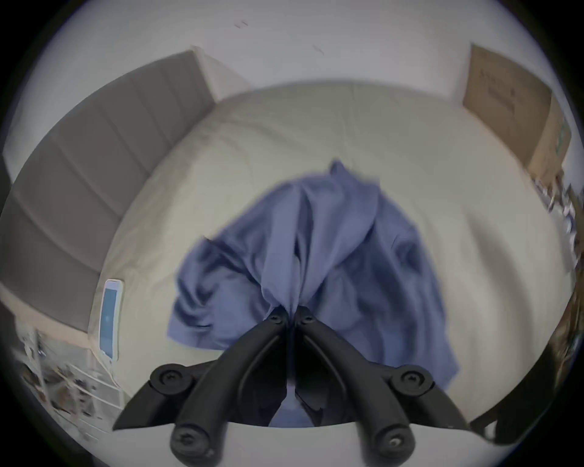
**Question:** Does the gap between the lens and pixel x=191, y=168 exceed 10 centimetres? Write 1 for yes and 0 for no.
**Answer:** 1

**Question:** Next, the distance between pixel x=289, y=181 and pixel x=247, y=120. Report lengths in cm.
**Answer:** 34.6 centimetres

**Question:** Which lies at the greater depth: pixel x=289, y=181 or pixel x=247, y=120?
**Answer:** Pixel x=247, y=120

**Question:** What is the distance between the camera and pixel x=325, y=329, in cm?
**Answer:** 7.5 centimetres

**Question:** Which has more distance from the camera: pixel x=238, y=109 or pixel x=220, y=192?
**Answer:** Pixel x=238, y=109

